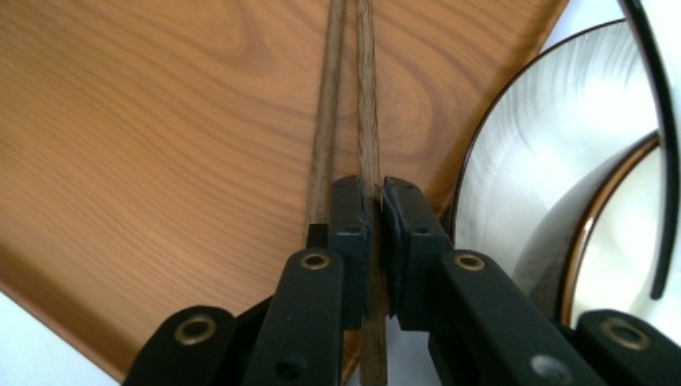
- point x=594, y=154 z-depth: 0.13 m.
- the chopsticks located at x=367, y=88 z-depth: 0.14 m.
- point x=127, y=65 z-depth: 0.15 m.
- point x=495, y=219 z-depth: 0.12 m.
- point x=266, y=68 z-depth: 0.15 m.
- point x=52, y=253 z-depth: 0.13 m.
